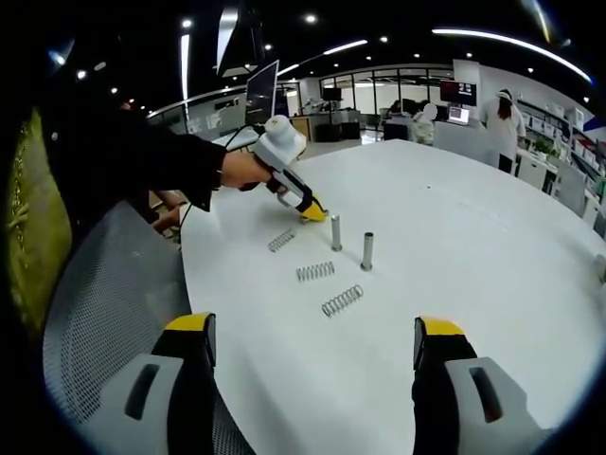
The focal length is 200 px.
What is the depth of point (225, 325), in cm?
21.9
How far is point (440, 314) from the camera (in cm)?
19.3
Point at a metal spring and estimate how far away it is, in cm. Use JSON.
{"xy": [339, 302], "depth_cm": 23.4}
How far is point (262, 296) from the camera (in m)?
0.26
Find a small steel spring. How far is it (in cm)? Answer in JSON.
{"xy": [306, 274], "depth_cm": 28.1}
